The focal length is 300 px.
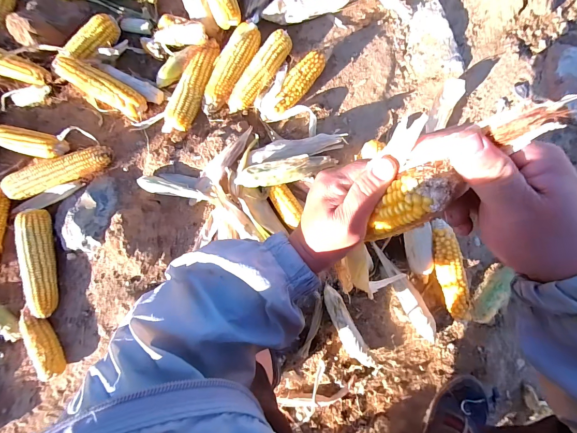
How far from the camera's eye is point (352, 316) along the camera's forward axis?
56.6 centimetres

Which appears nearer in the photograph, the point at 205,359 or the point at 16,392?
the point at 205,359

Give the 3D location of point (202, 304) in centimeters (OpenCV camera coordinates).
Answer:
(-7.2, 7.3, 24.6)

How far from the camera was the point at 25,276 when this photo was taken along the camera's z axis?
1.690ft

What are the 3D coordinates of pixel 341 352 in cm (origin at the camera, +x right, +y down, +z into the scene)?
(10.2, 25.9, 56.5)

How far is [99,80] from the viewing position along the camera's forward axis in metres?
0.56

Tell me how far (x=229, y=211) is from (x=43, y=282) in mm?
358

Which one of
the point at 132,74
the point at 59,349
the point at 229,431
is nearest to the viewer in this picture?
the point at 229,431

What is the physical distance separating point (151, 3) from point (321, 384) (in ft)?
2.77

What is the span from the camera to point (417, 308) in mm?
524

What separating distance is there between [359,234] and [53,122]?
721 mm

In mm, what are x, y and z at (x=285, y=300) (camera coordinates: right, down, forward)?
(-2, 67, 235)

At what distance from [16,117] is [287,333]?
0.76 metres

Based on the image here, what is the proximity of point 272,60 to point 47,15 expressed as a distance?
514 mm

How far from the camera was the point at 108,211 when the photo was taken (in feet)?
1.84

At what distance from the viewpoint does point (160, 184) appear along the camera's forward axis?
0.55 m

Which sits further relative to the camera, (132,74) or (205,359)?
(132,74)

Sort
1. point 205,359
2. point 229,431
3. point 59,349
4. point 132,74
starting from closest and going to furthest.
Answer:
point 229,431
point 205,359
point 59,349
point 132,74

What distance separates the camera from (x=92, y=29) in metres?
0.59

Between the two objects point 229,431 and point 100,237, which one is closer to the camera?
point 229,431

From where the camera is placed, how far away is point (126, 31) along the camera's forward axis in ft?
2.05

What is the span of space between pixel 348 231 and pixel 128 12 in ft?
2.37

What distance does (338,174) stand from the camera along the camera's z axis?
0.761ft
